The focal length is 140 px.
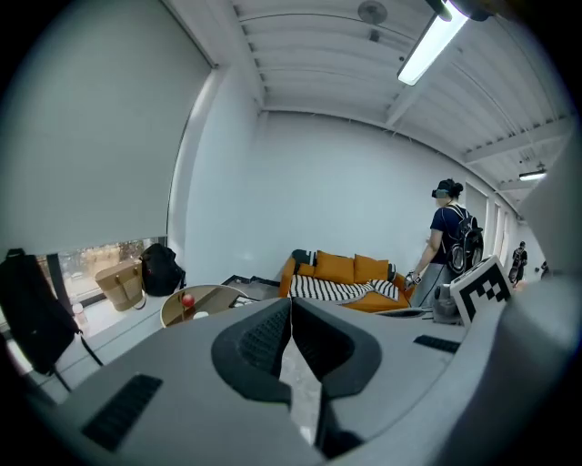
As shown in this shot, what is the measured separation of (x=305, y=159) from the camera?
6.220 feet

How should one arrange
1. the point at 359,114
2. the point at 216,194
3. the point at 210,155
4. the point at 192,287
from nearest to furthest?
the point at 192,287, the point at 210,155, the point at 216,194, the point at 359,114

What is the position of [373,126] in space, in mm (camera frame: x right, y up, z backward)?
(1375, 1703, -1731)

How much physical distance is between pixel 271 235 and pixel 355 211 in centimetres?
127.9

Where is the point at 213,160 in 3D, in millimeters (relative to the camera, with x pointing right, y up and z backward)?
(-743, 682, -1173)

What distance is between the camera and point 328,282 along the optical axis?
5.381 feet

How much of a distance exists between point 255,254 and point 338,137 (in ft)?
7.281

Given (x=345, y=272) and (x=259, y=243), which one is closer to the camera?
(x=345, y=272)

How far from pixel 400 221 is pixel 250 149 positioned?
8.417ft

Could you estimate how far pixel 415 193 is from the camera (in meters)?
1.758

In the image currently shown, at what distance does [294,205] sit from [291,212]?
112mm

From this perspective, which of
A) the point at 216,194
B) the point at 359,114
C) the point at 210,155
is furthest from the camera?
the point at 359,114

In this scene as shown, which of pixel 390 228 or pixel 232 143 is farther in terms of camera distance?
pixel 390 228

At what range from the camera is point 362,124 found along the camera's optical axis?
5.745 feet

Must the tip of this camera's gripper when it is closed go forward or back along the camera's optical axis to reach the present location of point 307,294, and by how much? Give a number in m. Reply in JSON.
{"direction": "forward", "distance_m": 1.227}

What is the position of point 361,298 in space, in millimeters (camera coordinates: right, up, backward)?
(809, -761, -1350)

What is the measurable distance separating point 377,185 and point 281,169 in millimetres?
1471

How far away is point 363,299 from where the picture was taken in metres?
1.327

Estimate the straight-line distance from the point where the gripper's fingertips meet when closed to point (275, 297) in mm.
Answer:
1936

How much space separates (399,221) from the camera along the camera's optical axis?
1.828 m

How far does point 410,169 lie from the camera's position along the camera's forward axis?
173.2 cm

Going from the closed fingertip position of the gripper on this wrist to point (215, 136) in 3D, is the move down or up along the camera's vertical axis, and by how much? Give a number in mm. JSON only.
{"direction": "up", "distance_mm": 958}

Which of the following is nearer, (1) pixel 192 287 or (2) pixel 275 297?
(1) pixel 192 287

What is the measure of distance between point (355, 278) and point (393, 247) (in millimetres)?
871

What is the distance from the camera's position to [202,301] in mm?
830

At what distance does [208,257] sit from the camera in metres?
1.360

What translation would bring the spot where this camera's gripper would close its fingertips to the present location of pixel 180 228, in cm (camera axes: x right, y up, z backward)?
(-94.6, 6.4, -90.5)
